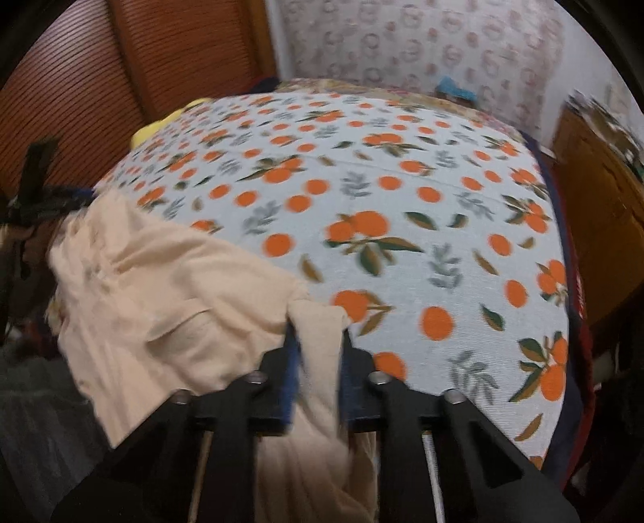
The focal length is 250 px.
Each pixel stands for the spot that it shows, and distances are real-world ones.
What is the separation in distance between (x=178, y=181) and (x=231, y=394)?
263mm

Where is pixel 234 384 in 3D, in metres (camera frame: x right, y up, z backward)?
(-0.027, -0.039, -0.073)

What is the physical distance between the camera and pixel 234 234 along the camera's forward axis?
182mm

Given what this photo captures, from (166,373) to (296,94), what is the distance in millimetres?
449

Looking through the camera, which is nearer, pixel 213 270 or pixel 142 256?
pixel 213 270

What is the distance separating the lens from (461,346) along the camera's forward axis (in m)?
0.115

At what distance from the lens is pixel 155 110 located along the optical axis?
0.700 meters

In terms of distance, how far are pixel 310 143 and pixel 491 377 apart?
263mm

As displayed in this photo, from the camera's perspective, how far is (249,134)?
0.285 m

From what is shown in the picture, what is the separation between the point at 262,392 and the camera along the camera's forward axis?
73 millimetres

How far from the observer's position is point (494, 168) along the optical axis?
0.655 feet

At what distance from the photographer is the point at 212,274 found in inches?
5.38

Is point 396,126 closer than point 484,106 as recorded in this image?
Yes

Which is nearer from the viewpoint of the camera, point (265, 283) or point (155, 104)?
point (265, 283)

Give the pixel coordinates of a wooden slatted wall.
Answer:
(81, 100)

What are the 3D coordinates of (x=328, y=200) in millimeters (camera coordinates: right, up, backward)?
(10, 51, -189)

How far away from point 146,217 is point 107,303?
98mm

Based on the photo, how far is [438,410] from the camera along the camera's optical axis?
0.064m
